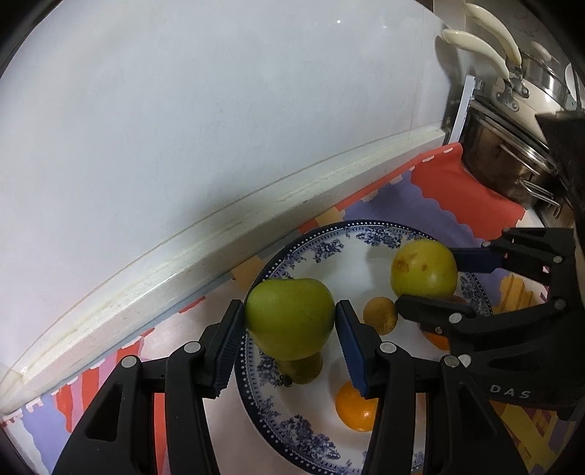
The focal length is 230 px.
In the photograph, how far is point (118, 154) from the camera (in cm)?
8.5

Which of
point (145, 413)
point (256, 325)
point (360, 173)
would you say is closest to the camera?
point (145, 413)

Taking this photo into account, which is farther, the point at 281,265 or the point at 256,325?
the point at 281,265

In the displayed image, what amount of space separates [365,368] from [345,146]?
0.19 meters

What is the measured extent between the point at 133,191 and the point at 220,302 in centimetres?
10.5

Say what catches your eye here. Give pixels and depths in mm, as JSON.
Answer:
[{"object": "blue-and-white plate", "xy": [293, 426], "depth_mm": 110}, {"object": "green apple", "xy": [291, 316], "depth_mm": 100}, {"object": "small green fruit", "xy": [304, 369], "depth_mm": 124}, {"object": "small brownish-yellow fruit", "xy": [380, 315], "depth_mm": 140}]

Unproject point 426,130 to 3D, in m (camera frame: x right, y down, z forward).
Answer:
(0.210, -0.181, 0.266)

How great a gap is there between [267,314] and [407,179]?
0.25 metres

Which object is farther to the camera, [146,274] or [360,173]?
[360,173]

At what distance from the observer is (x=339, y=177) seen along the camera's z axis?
0.20 meters

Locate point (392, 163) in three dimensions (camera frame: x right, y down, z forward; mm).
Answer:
(123, -101, 236)

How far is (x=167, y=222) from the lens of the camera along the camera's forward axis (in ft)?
0.44

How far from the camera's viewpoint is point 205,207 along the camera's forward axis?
0.15m

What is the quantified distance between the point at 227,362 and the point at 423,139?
1.158 ft

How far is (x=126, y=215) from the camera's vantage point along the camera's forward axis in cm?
11.0

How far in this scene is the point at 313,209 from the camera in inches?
7.84

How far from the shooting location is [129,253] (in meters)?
0.13

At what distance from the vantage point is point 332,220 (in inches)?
8.14
